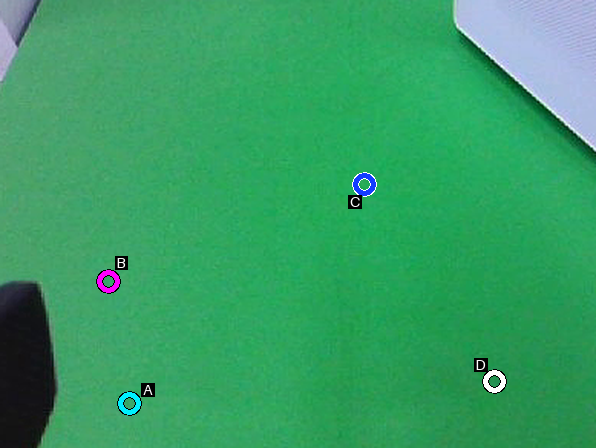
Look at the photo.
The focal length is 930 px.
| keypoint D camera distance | 0.353 m |
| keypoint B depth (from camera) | 0.411 m |
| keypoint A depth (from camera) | 0.371 m |
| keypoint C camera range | 0.429 m |
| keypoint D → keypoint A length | 0.141 m |
